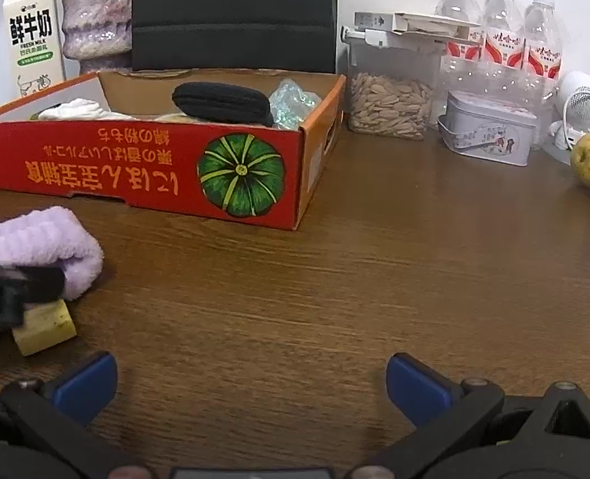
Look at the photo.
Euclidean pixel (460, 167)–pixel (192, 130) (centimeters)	29
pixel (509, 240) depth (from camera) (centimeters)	29
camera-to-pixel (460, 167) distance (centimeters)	41
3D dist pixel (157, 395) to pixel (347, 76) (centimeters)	41
